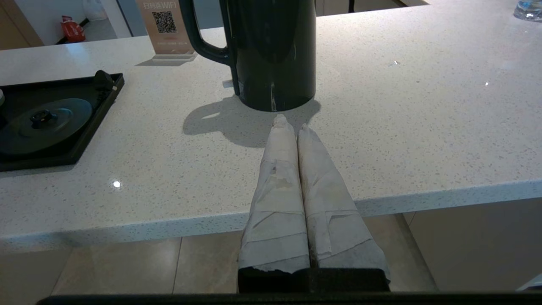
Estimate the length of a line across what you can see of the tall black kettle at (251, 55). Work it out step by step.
True span ~ 17.2 cm
Edge pixels: (201, 55), (315, 55)
Apparent span = 315 - 201 = 114 px
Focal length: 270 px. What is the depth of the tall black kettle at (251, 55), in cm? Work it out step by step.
Depth = focal length * true span / apparent span = 270 * 17.2 / 114 = 40.7 cm
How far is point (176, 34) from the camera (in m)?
0.585
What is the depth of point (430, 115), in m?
0.413
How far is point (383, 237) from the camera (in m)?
1.122
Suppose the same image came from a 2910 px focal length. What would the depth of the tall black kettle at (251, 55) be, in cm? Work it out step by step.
Depth = focal length * true span / apparent span = 2910 * 17.2 / 114 = 439.1 cm
